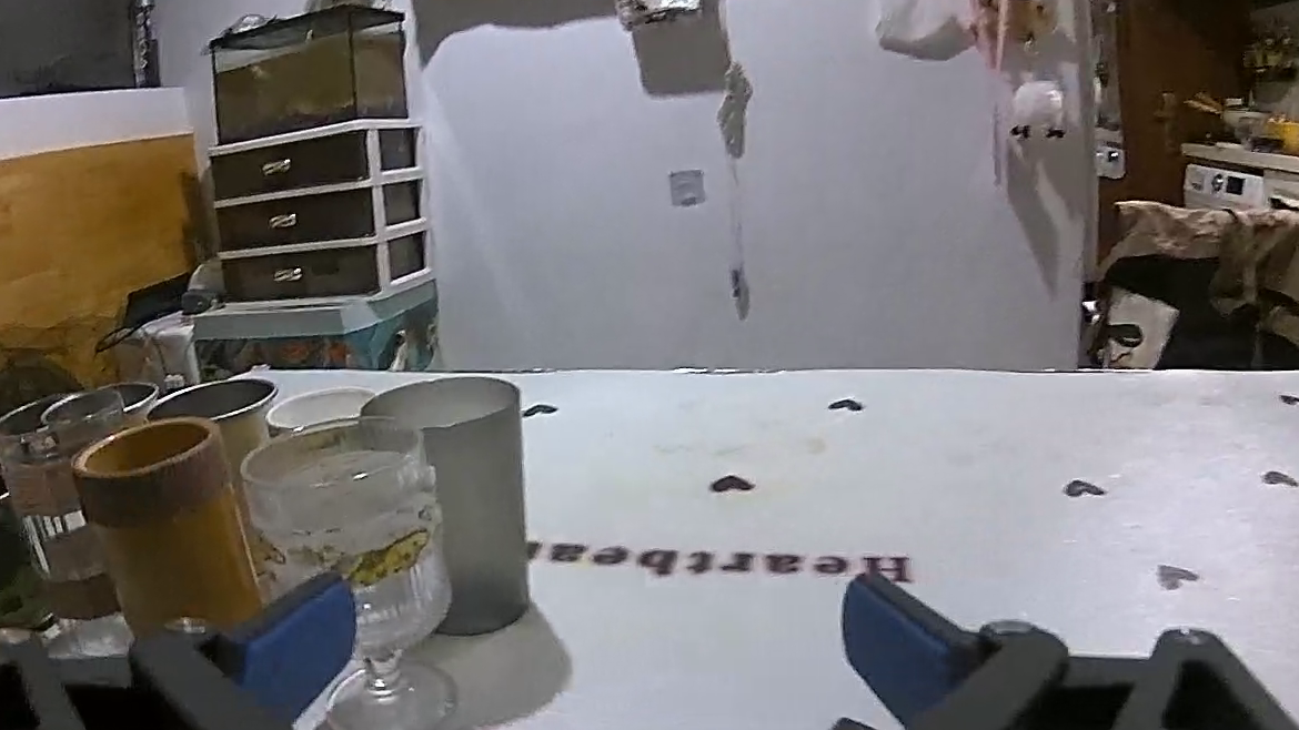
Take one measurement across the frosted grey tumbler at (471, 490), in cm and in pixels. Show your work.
Actual span ≈ 12.5 cm
Edges: (431, 380), (518, 618)
Span in the image = √((518 - 431)² + (618 - 380)²) = 253 px
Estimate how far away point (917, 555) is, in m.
0.418
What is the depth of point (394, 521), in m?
0.284
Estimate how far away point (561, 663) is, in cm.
36.2
